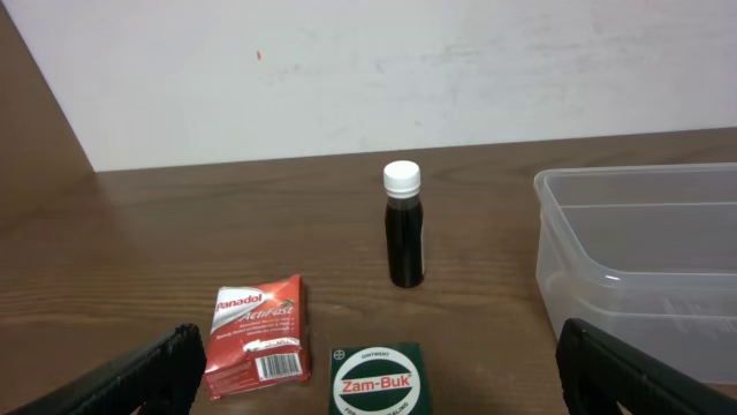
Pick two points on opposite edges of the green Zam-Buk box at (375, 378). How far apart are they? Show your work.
True size ≈ 6.1 cm
Endpoints: (332, 378), (425, 378)
Apparent size = 425 - 332 = 93 px
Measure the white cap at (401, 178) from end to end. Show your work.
True size ≈ 3.2 cm
Endpoints: (401, 160), (401, 197)
Apparent size = 197 - 160 = 37 px
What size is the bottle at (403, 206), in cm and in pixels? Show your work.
True size ≈ 11.7 cm
Endpoints: (402, 160), (406, 287)
Apparent size = sqrt((406 - 402)^2 + (287 - 160)^2) = 127 px
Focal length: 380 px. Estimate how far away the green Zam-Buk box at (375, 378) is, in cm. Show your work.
Depth = focal length * true size / apparent size = 380 * 6.1 / 93 = 24.9 cm
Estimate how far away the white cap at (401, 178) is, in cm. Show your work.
Depth = focal length * true size / apparent size = 380 * 3.2 / 37 = 32.9 cm
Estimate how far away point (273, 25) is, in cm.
53.4
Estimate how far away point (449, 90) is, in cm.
56.7
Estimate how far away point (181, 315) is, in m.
0.345
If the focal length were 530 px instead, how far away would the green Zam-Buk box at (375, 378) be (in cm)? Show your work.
Depth = focal length * true size / apparent size = 530 * 6.1 / 93 = 34.8 cm
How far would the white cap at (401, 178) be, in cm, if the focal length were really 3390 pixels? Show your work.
Depth = focal length * true size / apparent size = 3390 * 3.2 / 37 = 293.2 cm
